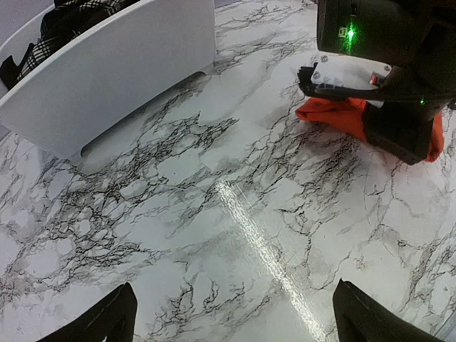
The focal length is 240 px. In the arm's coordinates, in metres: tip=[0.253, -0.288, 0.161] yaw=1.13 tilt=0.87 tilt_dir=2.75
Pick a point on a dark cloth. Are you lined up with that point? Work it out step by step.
Dark cloth: at (72, 17)
Where the gripper would land if lowered vertically: (245, 288)
Error right in the picture ≈ -0.226 m
Error up in the picture ≈ 0.320 m
Picture right, in the arm's axes = (cos(yaw), sin(yaw)) = (cos(1.13), sin(1.13)) = (0.427, 0.904)
Picture up, in the arm's axes = (-sin(yaw), cos(yaw)) = (-0.904, 0.427)
Move = error right × picture right + error up × picture up = -0.226 × (0.427, 0.904) + 0.320 × (-0.904, 0.427) = (-0.386, -0.068) m
Target = tip + move = (0.253, -0.288) + (-0.386, -0.068) = (-0.133, -0.356) m
Length of the move = √((-0.386)² + (-0.068)²) = 0.392 m
Lined up (within 0.02 m)? 0.392 ≥ 0.02, so no
